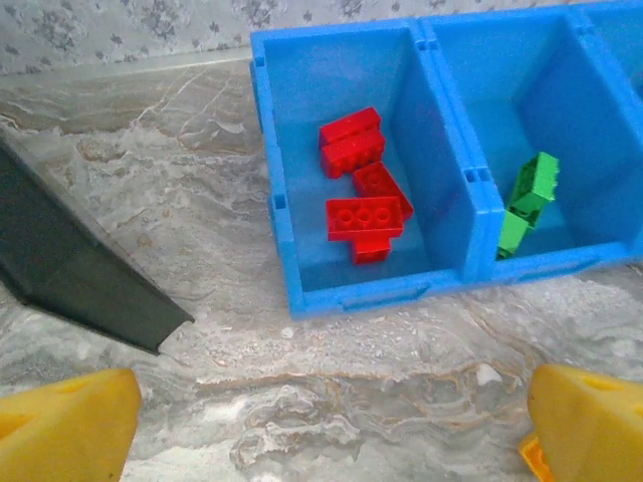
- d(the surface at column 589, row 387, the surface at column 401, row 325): 28.7 cm
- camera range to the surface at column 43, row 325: 34.7 cm
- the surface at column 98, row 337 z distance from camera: 34.4 cm
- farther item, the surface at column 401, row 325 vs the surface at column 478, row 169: the surface at column 401, row 325
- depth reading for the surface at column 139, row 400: 9.5 cm
